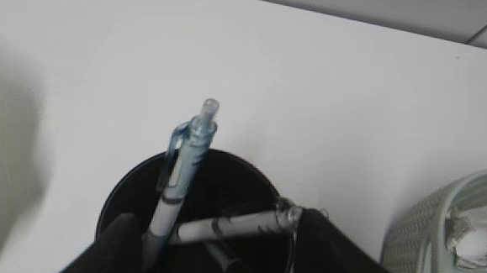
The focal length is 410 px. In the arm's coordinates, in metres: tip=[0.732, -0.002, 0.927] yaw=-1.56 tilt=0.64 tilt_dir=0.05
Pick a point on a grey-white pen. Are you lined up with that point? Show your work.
Grey-white pen: at (235, 225)
Going straight down, the gripper lands at: (222, 245)
Error right in the image ≈ 0.006 m
Error up in the image ≈ 0.009 m
Image right, in the arm's axes = (cos(yaw), sin(yaw)) = (cos(-1.56), sin(-1.56)) = (0.011, -1.000)
Image up, in the arm's axes = (-sin(yaw), cos(yaw)) = (1.000, 0.011)
Move = error right × image right + error up × image up = 0.006 × (0.011, -1.000) + 0.009 × (1.000, 0.011) = (0.009, -0.006) m
Target = tip + move = (0.732, -0.002) + (0.009, -0.006) = (0.741, -0.008) m
Distance to move = √(0.009² + (-0.006)²) = 0.011 m
Lined up (within 0.02 m)? 0.011 < 0.02, so yes
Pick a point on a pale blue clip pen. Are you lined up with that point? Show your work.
Pale blue clip pen: at (180, 181)
Going straight down, the gripper lands at: (222, 245)
Error right in the image ≈ -0.018 m
Error up in the image ≈ 0.026 m
Image right, in the arm's axes = (cos(yaw), sin(yaw)) = (cos(-1.56), sin(-1.56)) = (0.011, -1.000)
Image up, in the arm's axes = (-sin(yaw), cos(yaw)) = (1.000, 0.011)
Move = error right × image right + error up × image up = -0.018 × (0.011, -1.000) + 0.026 × (1.000, 0.011) = (0.026, 0.018) m
Target = tip + move = (0.732, -0.002) + (0.026, 0.018) = (0.758, 0.016) m
Distance to move = √(0.026² + 0.018²) = 0.032 m
Lined up (within 0.02 m)? 0.032 ≥ 0.02, so no
